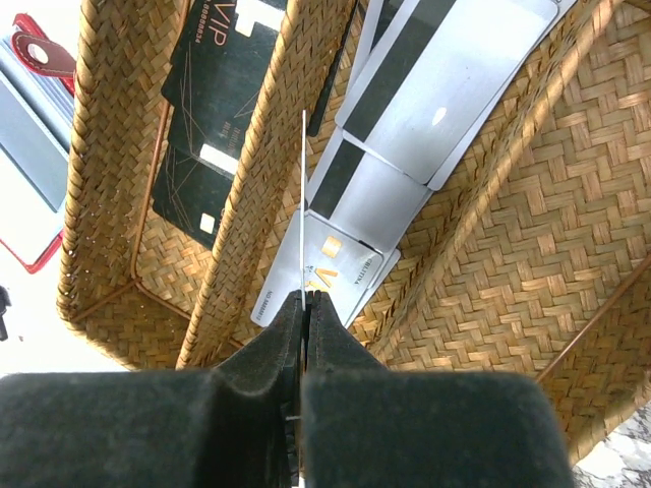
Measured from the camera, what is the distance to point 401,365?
23.6cm

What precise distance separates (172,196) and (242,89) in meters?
0.083

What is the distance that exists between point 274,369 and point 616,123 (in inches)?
6.77

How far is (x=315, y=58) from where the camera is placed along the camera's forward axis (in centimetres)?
16.5

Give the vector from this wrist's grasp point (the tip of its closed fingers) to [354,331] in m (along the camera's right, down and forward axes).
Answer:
(0.021, 0.031, 0.090)

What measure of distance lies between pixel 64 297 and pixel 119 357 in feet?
0.148

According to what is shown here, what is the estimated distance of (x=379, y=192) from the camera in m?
0.196

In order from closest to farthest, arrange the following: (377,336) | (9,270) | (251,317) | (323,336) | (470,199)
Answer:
(323,336) < (470,199) < (377,336) < (251,317) < (9,270)

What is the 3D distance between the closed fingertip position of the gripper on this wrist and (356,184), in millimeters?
73

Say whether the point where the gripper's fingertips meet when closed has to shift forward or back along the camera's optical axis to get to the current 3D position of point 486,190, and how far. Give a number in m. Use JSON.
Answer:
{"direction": "back", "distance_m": 0.018}

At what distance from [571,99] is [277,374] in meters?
0.166

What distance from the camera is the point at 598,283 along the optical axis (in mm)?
185

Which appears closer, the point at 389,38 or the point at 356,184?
the point at 389,38

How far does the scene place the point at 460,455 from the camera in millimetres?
29

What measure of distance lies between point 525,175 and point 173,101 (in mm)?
180

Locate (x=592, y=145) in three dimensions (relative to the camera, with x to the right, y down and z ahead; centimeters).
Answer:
(11.2, -4.3, 16.8)

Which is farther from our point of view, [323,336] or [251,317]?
[251,317]

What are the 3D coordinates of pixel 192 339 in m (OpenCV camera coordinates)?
(-0.068, 0.046, 0.200)

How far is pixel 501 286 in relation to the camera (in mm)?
201

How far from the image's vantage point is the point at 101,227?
0.221 meters

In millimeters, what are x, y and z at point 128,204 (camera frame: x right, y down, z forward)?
(-119, -25, 235)

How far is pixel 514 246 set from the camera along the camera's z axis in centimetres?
19.3

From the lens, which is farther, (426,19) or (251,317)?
(251,317)

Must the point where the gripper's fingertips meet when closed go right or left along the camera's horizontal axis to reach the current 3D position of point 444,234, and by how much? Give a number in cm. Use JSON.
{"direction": "right", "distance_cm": 6.0}

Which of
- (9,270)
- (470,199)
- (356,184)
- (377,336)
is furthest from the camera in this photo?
(9,270)

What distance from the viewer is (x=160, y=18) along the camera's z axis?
18.9 cm

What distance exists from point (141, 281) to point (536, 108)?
25.5 centimetres
